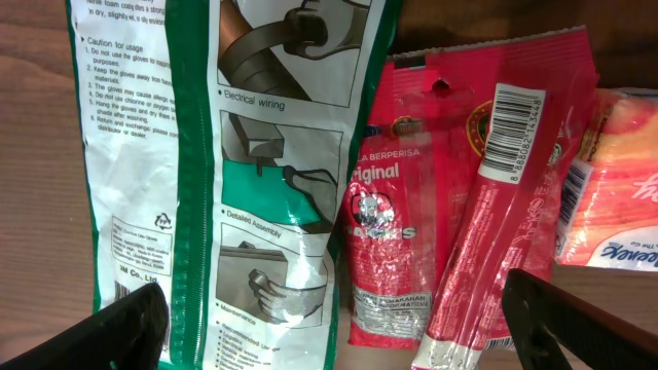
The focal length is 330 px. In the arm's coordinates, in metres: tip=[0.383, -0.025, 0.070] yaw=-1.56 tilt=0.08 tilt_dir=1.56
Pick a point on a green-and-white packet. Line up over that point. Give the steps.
Green-and-white packet: pixel (257, 154)
Spot straight below the gripper: (334, 232)
Gap right in the image ≈ -0.028 m
Gap up in the image ≈ 0.030 m
Image right, in the arm's axes = (cos(yaw), sin(yaw)) = (cos(-1.56), sin(-1.56)) = (0.011, -1.000)
Image up, in the arm's axes = (-sin(yaw), cos(yaw)) = (1.000, 0.011)
Move = gap right × image right + gap up × image up = -0.028 × (0.011, -1.000) + 0.030 × (1.000, 0.011) = (0.030, 0.028) m
Target = tip + move = (0.383, -0.025) + (0.030, 0.028) = (0.413, 0.003) m
Distance to move = √(0.030² + 0.028²) = 0.041 m
Lined up to begin with (within 0.02 m)? 0.041 ≥ 0.02, so no
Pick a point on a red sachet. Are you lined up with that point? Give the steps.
Red sachet: pixel (386, 236)
Spot straight below the gripper: (334, 232)
Gap right in the image ≈ 0.022 m
Gap up in the image ≈ -0.010 m
Image right, in the arm's axes = (cos(yaw), sin(yaw)) = (cos(-1.56), sin(-1.56)) = (0.011, -1.000)
Image up, in the arm's axes = (-sin(yaw), cos(yaw)) = (1.000, 0.011)
Move = gap right × image right + gap up × image up = 0.022 × (0.011, -1.000) + (-0.010) × (1.000, 0.011) = (-0.010, -0.022) m
Target = tip + move = (0.383, -0.025) + (-0.010, -0.022) = (0.373, -0.047) m
Distance to move = √((-0.010)² + (-0.022)²) = 0.024 m
Lined up (within 0.02 m)? 0.024 ≥ 0.02, so no
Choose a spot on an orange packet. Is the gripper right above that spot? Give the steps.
Orange packet: pixel (612, 185)
Spot straight below the gripper: (334, 232)
Gap right in the image ≈ 0.107 m
Gap up in the image ≈ 0.018 m
Image right, in the arm's axes = (cos(yaw), sin(yaw)) = (cos(-1.56), sin(-1.56)) = (0.011, -1.000)
Image up, in the arm's axes = (-sin(yaw), cos(yaw)) = (1.000, 0.011)
Move = gap right × image right + gap up × image up = 0.107 × (0.011, -1.000) + 0.018 × (1.000, 0.011) = (0.019, -0.107) m
Target = tip + move = (0.383, -0.025) + (0.019, -0.107) = (0.402, -0.132) m
Distance to move = √(0.019² + (-0.107)²) = 0.109 m
Lined up (within 0.02 m)? 0.109 ≥ 0.02, so no
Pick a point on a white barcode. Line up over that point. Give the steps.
White barcode: pixel (514, 130)
Spot straight below the gripper: (334, 232)
Gap right in the image ≈ 0.062 m
Gap up in the image ≈ 0.040 m
Image right, in the arm's axes = (cos(yaw), sin(yaw)) = (cos(-1.56), sin(-1.56)) = (0.011, -1.000)
Image up, in the arm's axes = (-sin(yaw), cos(yaw)) = (1.000, 0.011)
Move = gap right × image right + gap up × image up = 0.062 × (0.011, -1.000) + 0.040 × (1.000, 0.011) = (0.041, -0.062) m
Target = tip + move = (0.383, -0.025) + (0.041, -0.062) = (0.424, -0.087) m
Distance to move = √(0.041² + (-0.062)²) = 0.074 m
Lined up to begin with (within 0.02 m)? 0.074 ≥ 0.02, so no
